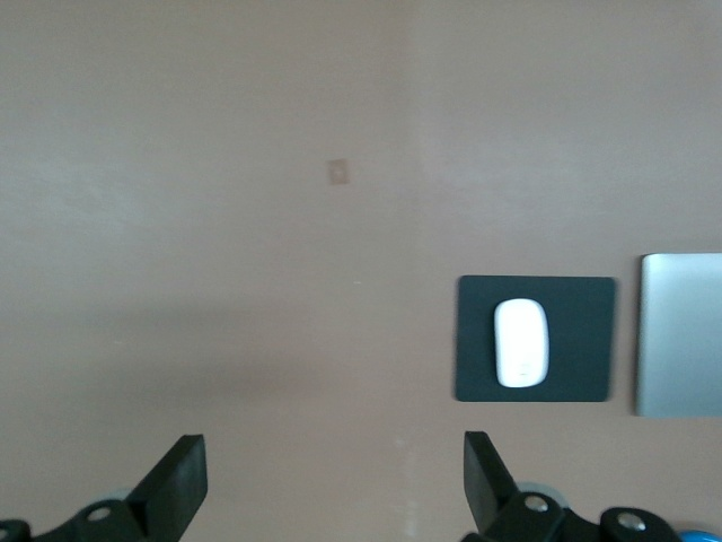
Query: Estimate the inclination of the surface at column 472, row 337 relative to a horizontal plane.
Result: 0 degrees
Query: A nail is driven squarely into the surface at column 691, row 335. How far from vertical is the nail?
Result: 0 degrees
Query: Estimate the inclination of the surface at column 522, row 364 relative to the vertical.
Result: 89 degrees
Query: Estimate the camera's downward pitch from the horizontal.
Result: 84 degrees
